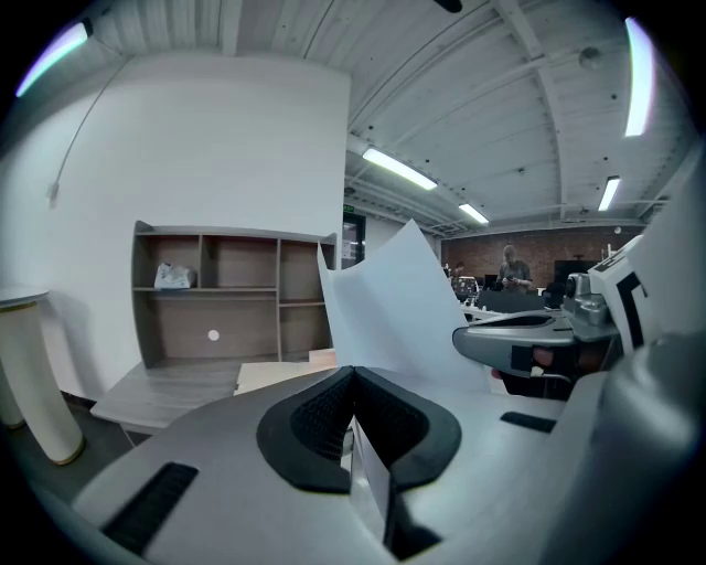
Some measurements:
**Question:** Compute the depth of pixel column 466, row 352 in camera coordinates. Report lengths in feet.
**Answer:** About 0.4 feet

**Question:** For pixel column 423, row 304 and pixel column 345, row 265, whose distance to the camera is larger?
**Answer:** Pixel column 345, row 265

**Question:** Which object, pixel column 323, row 140 or pixel column 444, row 205, has more distance to the camera?
**Answer:** Pixel column 444, row 205

**Question:** Need the farther of pixel column 416, row 164 and pixel column 472, row 219 from the camera.
**Answer:** Pixel column 472, row 219

